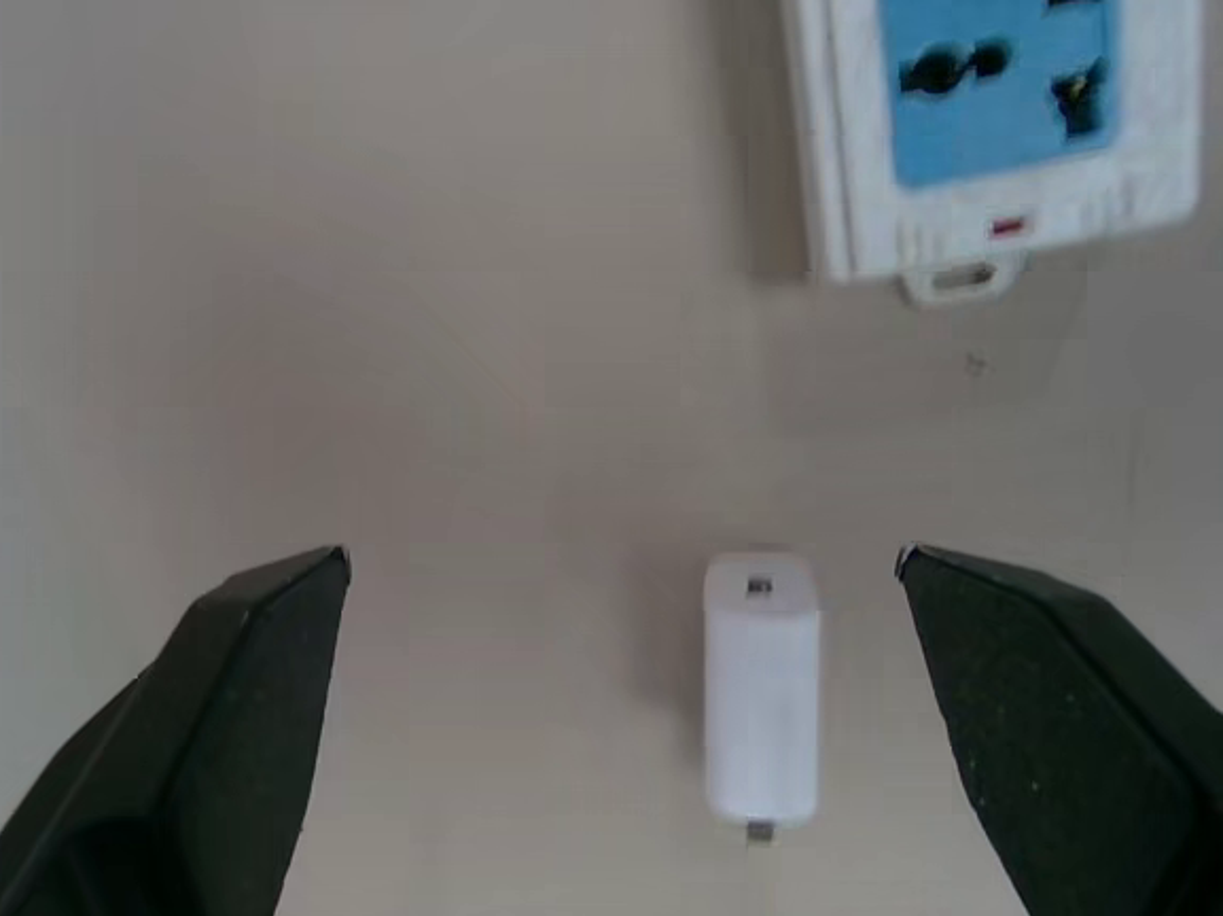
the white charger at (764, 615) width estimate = 2.2 cm
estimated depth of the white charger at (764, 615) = 16.4 cm
